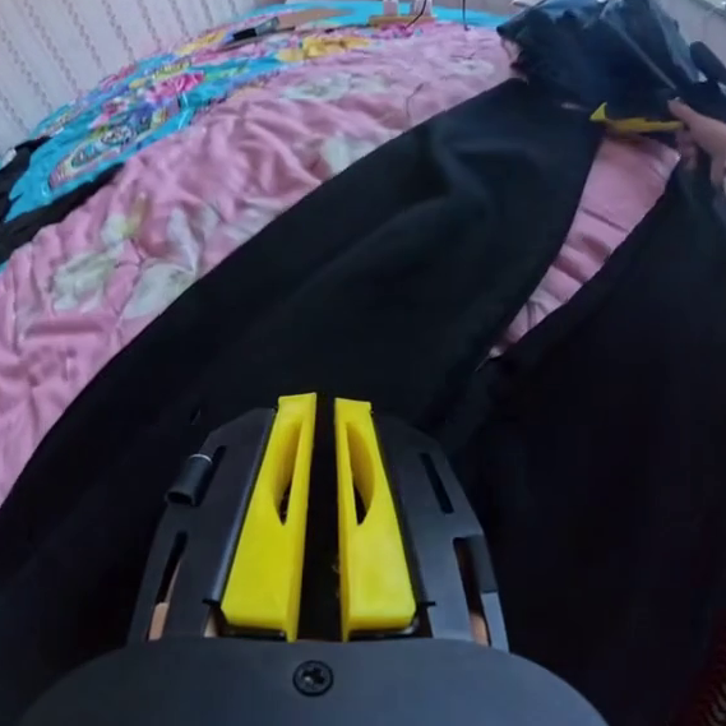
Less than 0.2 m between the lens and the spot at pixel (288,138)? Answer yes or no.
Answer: no
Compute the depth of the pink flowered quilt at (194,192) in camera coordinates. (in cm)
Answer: 39.7 cm
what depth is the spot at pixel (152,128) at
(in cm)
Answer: 57.5 cm
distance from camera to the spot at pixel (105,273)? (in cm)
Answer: 34.5 cm
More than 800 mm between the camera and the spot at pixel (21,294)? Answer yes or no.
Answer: no
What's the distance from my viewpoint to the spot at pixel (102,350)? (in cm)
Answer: 29.0 cm
